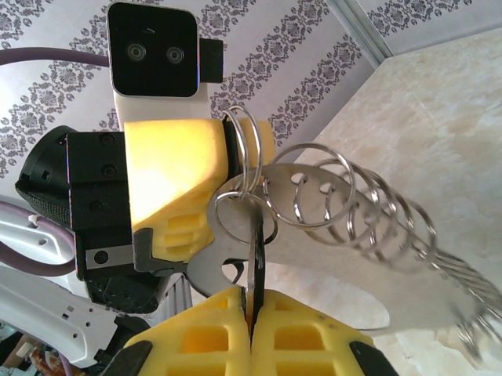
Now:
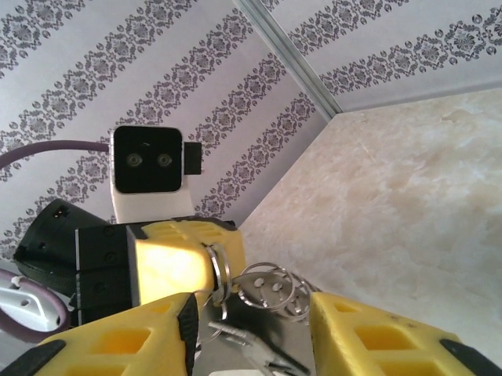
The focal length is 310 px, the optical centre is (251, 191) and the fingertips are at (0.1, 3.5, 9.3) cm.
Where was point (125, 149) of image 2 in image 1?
[124, 35]
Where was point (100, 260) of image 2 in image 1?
[95, 174]
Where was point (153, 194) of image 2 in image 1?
[162, 99]
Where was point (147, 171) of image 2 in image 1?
[154, 69]
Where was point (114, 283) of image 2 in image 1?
[114, 203]
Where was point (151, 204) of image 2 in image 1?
[160, 111]
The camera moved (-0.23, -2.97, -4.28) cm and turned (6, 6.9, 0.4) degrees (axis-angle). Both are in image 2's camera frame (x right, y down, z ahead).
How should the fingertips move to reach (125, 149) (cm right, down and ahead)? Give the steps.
Match in image 1: (124, 35)
Lens distortion: small
With the camera's turn undone = (124, 35) rotated by (-6, -6.9, -0.4) degrees = (84, 67)
Shift in y = 67 − 149 = -82 px
Pixels from centre = 67 − 191 = -124 px
Depth = (focal length × move down − pixels from centre × move ahead) ÷ shift = (310 × (-2.97) − (-124) × (-4.28)) ÷ (-82) = (-920.7 − 530.72) ÷ (-82) = -1451.42 ÷ (-82) = 17.7 cm
Right of the camera = (x − centre x) × depth ÷ focal length = (125 − 251) × 17.7 ÷ 310 = -7.2 cm
Down from the camera = (y − centre y) × depth ÷ focal length = (149 − 191) × 17.7 ÷ 310 = -2.4 cm
Offset = (right, down, depth) − fingertips = (-7.2, -2.4, 17.7) − (0.1, 3.5, 9.3) = (-7.3, -5.9, 8.4) cm
Is that point where the fingertips would close? no
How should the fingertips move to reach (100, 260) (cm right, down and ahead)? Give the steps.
Match in image 1: (95, 174)
Lens distortion: small
With the camera's turn undone = (95, 174) rotated by (-6, -6.9, -0.4) degrees = (45, 208)
Shift in x = 45 − 100 = -55 px
Pixels from centre = 45 − 251 = -206 px
Depth = (focal length × move right − pixels from centre × move ahead) ÷ shift = (310 × (-0.23) − (-206) × (-4.28)) ÷ (-55) = (-71.3 − 881.68) ÷ (-55) = -952.98 ÷ (-55) = 17.3 cm
Right of the camera = (x − centre x) × depth ÷ focal length = (100 − 251) × 17.3 ÷ 310 = -8.4 cm
Down from the camera = (y − centre y) × depth ÷ focal length = (260 − 191) × 17.3 ÷ 310 = 3.9 cm
Offset = (right, down, depth) − fingertips = (-8.4, 3.9, 17.3) − (0.1, 3.5, 9.3) = (-8.5, 0.4, 8.0) cm
Is that point where the fingertips would close? no
